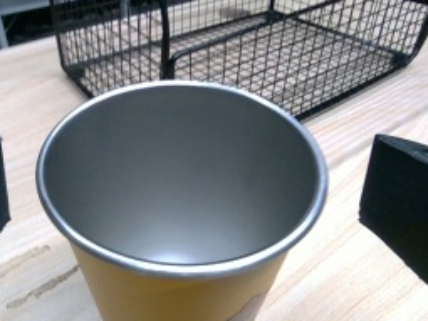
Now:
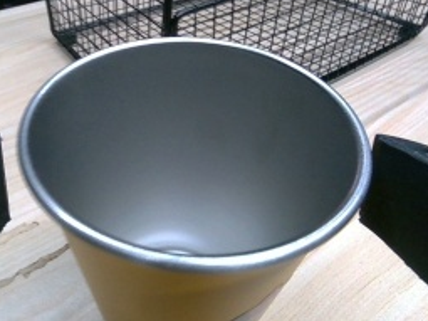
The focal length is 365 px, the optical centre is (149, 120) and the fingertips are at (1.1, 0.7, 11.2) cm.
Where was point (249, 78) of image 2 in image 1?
[233, 116]
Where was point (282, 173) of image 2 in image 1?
[264, 200]
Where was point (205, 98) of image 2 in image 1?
[197, 134]
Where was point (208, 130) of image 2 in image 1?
[200, 162]
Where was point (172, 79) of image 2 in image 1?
[167, 118]
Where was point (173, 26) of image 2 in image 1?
[171, 65]
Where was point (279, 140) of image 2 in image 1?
[260, 170]
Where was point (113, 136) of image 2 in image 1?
[116, 168]
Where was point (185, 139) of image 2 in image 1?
[181, 169]
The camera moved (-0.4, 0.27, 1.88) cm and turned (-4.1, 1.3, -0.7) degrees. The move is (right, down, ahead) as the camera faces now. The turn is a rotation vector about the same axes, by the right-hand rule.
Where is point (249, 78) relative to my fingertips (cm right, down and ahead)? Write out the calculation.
In image 1: (233, 116)
Lens distortion: small
With the camera's turn undone = (233, 116) rotated by (4.1, -1.3, 0.7) degrees = (225, 91)
Disparity in x = 225 - 249 = -24 px
Pixels from centre = 225 - 149 = 76 px
Depth = (focal length * move right - pixels from centre * move ahead) / disparity = (365 * (-0.4) - 76 * 1.88) / (-24) = (-146 - 142.88) / (-24) = -288.88 / (-24) = 12.0 cm
Right of the camera = (x - centre x) * depth / focal length = (249 - 149) * 12.0 / 365 = 3.3 cm
Down from the camera = (y - centre y) * depth / focal length = (78 - 120) * 12.0 / 365 = -1.4 cm
Offset = (right, down, depth) - fingertips = (3.3, -1.4, 12.0) - (1.1, 0.7, 11.2) = (2.2, -2.1, 0.8) cm
Would the fingertips close on that exact spot? maybe
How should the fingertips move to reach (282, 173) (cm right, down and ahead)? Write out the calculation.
In image 1: (264, 200)
Lens distortion: small
With the camera's turn undone = (264, 200) rotated by (4.1, -1.3, 0.7) degrees = (253, 174)
Disparity in x = 253 - 282 = -29 px
Pixels from centre = 253 - 149 = 104 px
Depth = (focal length * move right - pixels from centre * move ahead) / disparity = (365 * (-0.4) - 104 * 1.88) / (-29) = (-146 - 195.52) / (-29) = -341.52 / (-29) = 11.8 cm
Right of the camera = (x - centre x) * depth / focal length = (282 - 149) * 11.8 / 365 = 4.3 cm
Down from the camera = (y - centre y) * depth / focal length = (173 - 120) * 11.8 / 365 = 1.7 cm
Offset = (right, down, depth) - fingertips = (4.3, 1.7, 11.8) - (1.1, 0.7, 11.2) = (3.2, 1.0, 0.6) cm
Would the fingertips close on that exact spot? maybe
